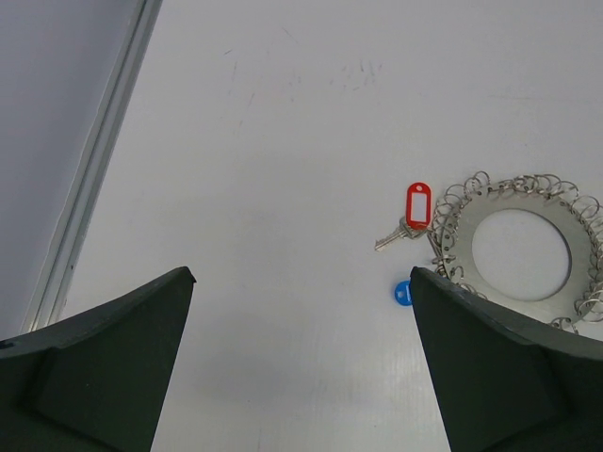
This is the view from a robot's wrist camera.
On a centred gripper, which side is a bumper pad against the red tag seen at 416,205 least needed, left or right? left
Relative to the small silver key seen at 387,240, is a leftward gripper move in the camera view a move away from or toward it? away from
